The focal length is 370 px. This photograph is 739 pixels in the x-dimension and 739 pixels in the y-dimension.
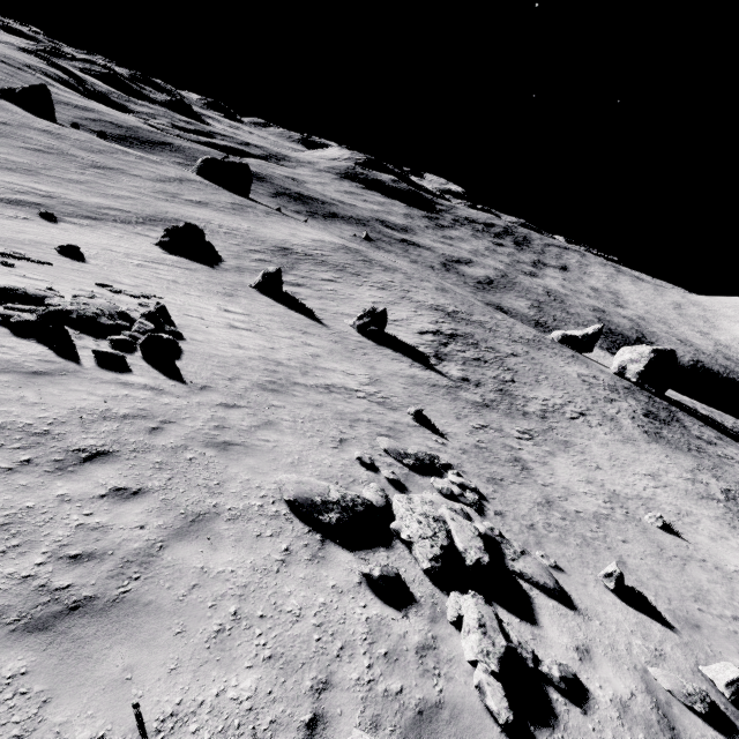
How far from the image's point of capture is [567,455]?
65.8 feet

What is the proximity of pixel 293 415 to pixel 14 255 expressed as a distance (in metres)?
16.9

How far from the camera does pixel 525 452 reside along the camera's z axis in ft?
59.3

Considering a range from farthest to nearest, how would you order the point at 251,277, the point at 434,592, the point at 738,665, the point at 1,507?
the point at 251,277 > the point at 738,665 > the point at 434,592 > the point at 1,507

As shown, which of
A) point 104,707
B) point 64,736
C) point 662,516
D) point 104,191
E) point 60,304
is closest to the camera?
point 64,736

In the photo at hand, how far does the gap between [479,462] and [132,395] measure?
1174 cm

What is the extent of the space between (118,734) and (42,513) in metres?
2.93

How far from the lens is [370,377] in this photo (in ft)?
63.0

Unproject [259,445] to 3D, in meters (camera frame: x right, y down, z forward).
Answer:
(-2.58, 1.77, 8.64)

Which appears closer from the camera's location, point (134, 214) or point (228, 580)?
point (228, 580)

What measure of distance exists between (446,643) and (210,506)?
4.25 m

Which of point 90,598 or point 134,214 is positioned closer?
point 90,598

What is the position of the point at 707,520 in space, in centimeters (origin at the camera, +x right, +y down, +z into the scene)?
(1690, 754, 1848)

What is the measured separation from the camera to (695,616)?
9.84 m

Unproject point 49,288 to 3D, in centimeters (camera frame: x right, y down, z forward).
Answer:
(-1094, -278, 1262)

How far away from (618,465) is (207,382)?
22659 mm

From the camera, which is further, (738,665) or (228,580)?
(738,665)

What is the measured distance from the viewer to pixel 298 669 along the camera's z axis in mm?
4312

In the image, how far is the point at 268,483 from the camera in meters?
7.43

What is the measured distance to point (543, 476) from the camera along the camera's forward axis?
1598cm

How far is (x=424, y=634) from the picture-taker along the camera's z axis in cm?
548

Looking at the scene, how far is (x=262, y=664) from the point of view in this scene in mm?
4227

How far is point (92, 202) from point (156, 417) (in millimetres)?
44461
